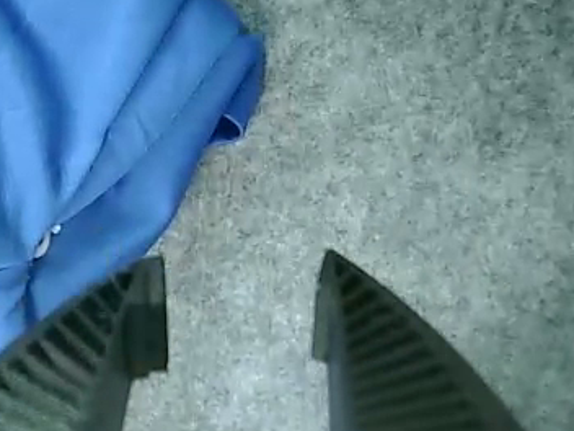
how far is it pixel column 157, row 227 to pixel column 214, row 309
Use millimetres. Roughly is fine. Write numbers in words. Forty-five millimetres
What is the distance between the camera and pixel column 344, row 118 (millimetres)? Roughly is fine. Write numbers in words. Two hundred thirty-one millimetres
Who is nearer to the camera, pixel column 299, row 18 or pixel column 93, row 93? Pixel column 93, row 93
Checking: how far is pixel column 553, row 64 from my camera right now (millimetres)? Roughly is fine. Write numbers in words. Two hundred twenty-seven millimetres
